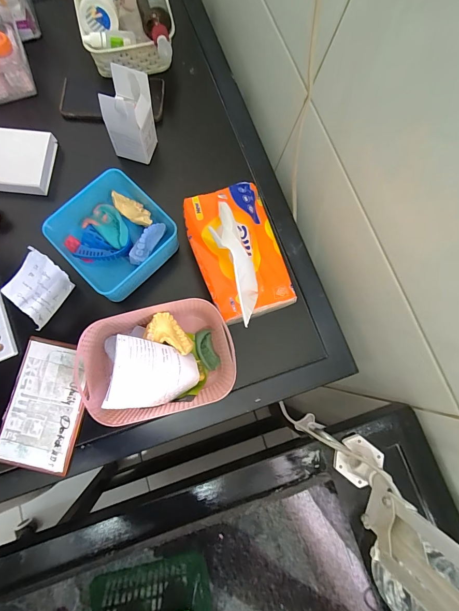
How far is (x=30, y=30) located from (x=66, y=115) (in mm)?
151

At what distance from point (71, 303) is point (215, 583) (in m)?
0.37

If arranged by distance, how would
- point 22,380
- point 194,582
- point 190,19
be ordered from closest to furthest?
1. point 194,582
2. point 22,380
3. point 190,19

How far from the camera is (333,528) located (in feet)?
1.17

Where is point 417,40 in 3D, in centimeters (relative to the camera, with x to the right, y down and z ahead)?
(31.3, -45.1, 53.3)

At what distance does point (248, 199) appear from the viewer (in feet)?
1.35

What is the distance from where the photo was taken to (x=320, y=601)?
344mm

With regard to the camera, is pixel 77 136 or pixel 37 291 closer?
pixel 37 291

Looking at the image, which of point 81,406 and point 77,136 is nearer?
point 81,406

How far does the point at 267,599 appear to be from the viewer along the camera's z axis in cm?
33.8

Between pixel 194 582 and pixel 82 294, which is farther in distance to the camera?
pixel 82 294

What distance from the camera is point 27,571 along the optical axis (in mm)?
337

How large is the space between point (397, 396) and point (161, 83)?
573 millimetres

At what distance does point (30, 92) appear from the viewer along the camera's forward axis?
1.457 feet

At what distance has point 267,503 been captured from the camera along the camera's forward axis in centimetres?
35.6

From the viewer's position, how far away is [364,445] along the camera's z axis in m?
0.38

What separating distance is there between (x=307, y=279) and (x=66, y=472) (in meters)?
0.40

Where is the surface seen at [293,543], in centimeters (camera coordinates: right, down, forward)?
(6.3, 24.3, 34.9)

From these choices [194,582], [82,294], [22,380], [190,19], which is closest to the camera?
[194,582]

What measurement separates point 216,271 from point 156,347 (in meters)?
0.12

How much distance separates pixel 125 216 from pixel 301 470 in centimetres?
38.4

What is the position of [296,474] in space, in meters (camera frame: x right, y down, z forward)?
(0.072, 0.186, 0.375)

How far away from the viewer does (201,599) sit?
32.9 centimetres
